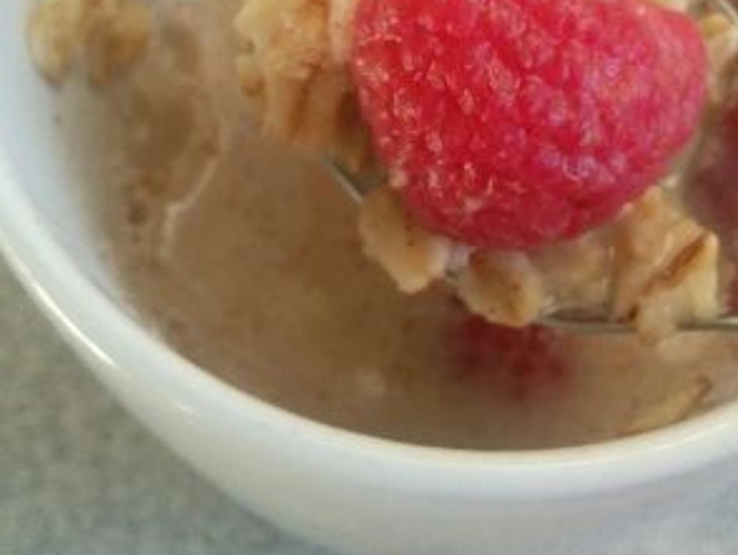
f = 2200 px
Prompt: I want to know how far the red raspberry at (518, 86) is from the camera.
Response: ~13.7 cm

